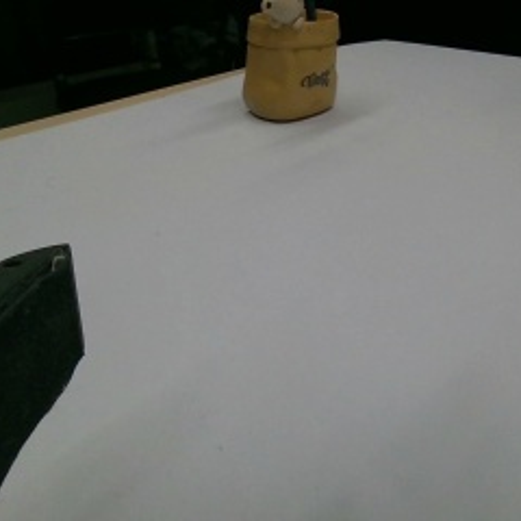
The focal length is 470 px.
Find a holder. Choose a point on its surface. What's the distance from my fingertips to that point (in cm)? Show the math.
Where the fingertips would meet: at (319, 269), depth ≈ 11.2 cm
Holder: at (291, 66), depth ≈ 37.9 cm
Forward = object depth - fingertip depth = 37.9 - 11.2 = 26.7 cm
Right of the fingertips ≈ 0.1 cm
Down from the fingertips ≈ -15.9 cm
Distance = √(forward² + right² + down²) = √(26.7² + 0.1² + (-15.9)²) = 31.1 cm
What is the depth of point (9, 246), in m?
0.250
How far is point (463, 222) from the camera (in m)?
0.262
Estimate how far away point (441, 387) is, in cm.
16.7
